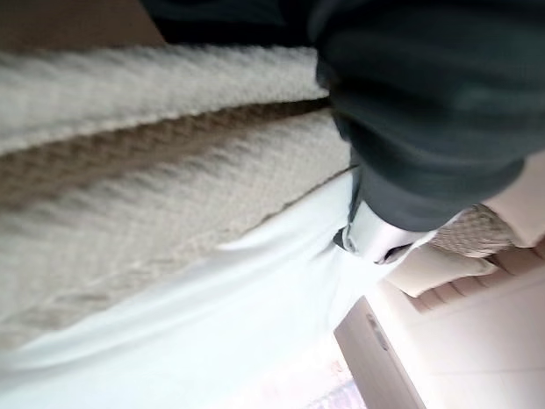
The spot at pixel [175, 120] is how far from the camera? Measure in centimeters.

7.8 centimeters from the camera.

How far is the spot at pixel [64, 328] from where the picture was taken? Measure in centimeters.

9.0 centimeters, roughly.

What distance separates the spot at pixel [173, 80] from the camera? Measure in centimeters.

That's 6.9 centimeters.

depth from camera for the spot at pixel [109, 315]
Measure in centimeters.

Estimated at 10.2 centimeters.

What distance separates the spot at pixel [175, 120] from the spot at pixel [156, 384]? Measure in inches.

About 5.5 inches.

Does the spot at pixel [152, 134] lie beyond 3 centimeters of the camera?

yes

